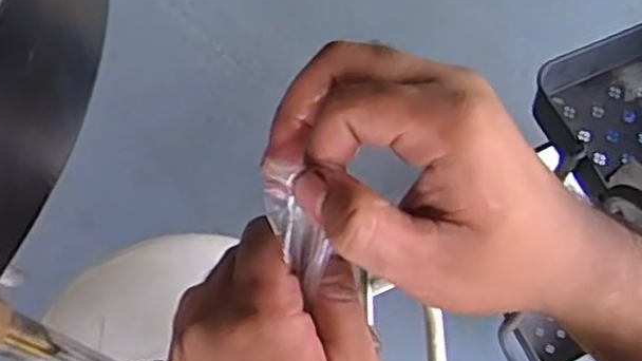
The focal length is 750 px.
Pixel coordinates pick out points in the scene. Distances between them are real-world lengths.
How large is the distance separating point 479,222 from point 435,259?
0.020 meters

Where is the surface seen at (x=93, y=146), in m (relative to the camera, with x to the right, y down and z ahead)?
(-0.468, -0.072, 1.596)

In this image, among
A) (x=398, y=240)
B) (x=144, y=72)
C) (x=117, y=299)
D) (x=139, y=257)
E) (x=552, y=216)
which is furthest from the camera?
(x=144, y=72)

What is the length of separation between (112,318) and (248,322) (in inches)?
21.80

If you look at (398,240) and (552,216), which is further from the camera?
(552,216)

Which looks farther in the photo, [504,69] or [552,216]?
[504,69]

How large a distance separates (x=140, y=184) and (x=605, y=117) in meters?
0.996

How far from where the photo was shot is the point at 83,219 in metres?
1.544

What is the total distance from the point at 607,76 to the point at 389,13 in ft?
3.100

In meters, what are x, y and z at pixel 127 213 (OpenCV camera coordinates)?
(-0.392, 0.066, 1.572)

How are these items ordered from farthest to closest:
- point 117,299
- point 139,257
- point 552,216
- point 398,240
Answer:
1. point 139,257
2. point 117,299
3. point 552,216
4. point 398,240

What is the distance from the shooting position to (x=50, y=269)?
151.4 centimetres

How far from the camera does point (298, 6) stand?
1.811 m

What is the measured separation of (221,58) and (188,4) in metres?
0.157

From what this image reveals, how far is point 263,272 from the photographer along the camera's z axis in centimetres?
28.9

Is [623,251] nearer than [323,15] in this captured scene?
Yes

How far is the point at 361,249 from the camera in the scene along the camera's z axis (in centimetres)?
25.0

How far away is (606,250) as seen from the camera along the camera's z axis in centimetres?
28.8

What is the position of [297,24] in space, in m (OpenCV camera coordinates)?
(-0.056, -0.374, 1.800)

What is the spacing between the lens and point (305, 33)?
1.789 metres

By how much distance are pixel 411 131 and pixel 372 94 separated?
0.063 ft

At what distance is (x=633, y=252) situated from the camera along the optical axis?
11.61 inches

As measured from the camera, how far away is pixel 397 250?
0.250 metres
